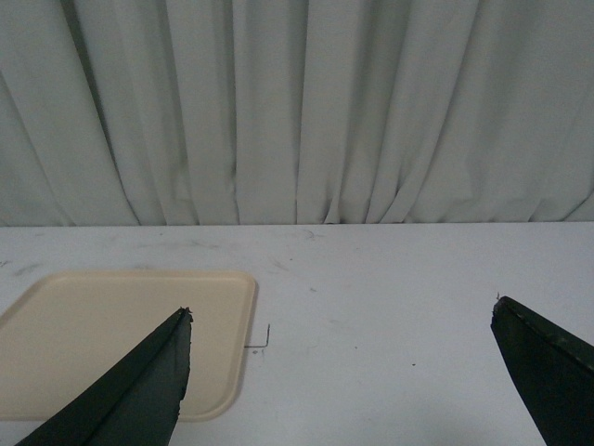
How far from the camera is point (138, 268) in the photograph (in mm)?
551

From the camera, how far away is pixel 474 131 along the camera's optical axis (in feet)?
1.781

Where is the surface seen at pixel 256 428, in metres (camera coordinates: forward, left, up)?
(0.339, 0.038, -0.186)

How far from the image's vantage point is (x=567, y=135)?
0.543m

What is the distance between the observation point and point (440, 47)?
463 millimetres

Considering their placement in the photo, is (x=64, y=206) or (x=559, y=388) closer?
(x=559, y=388)

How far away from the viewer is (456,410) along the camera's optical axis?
35.5 centimetres

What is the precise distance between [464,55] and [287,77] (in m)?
0.234

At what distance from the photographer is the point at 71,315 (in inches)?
18.44

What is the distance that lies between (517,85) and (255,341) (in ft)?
1.594

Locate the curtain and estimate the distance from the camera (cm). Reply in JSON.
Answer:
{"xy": [298, 111], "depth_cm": 52.7}

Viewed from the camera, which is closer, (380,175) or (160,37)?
(160,37)

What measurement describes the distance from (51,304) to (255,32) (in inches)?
17.37

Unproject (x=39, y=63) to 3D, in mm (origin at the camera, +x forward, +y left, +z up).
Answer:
(474, 334, 212)

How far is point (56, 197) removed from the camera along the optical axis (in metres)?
0.596

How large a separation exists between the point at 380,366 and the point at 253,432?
0.149 metres

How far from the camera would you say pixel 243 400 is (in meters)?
0.364

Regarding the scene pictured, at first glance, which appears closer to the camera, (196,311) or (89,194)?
(196,311)
